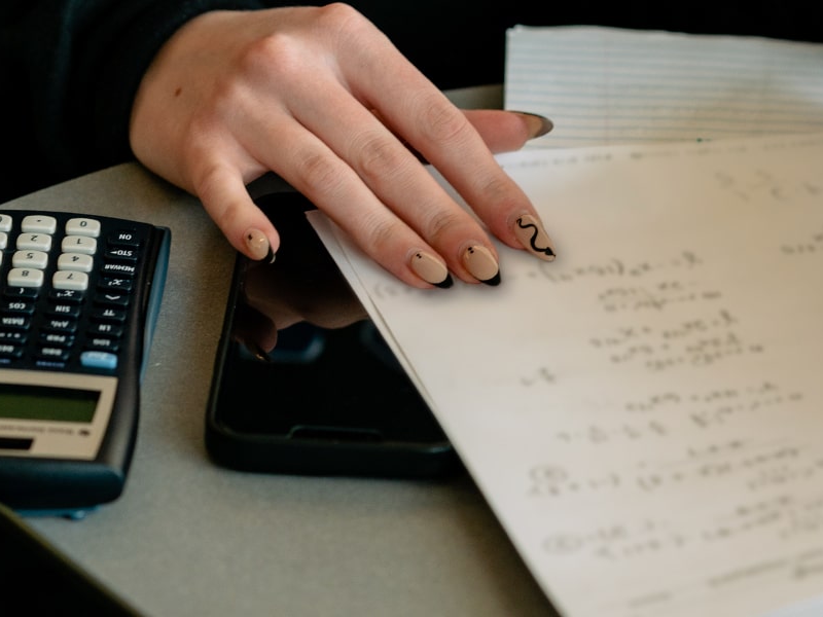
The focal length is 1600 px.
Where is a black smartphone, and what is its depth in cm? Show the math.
Location: (314, 371)
Edge pixels: (258, 201), (369, 475)
Size in the image = sqrt((369 - 258)**2 + (475 - 201)**2) = 296 px
True size ~ 8.2 cm
Depth = focal length * true size / size in the image = 1600 * 8.2 / 296 = 44.3 cm
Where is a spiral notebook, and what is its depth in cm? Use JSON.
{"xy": [782, 104], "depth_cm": 61.2}
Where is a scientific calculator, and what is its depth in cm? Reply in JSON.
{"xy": [8, 364], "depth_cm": 43.2}
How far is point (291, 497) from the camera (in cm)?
42.4
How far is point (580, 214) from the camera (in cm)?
52.1
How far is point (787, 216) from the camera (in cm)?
52.5
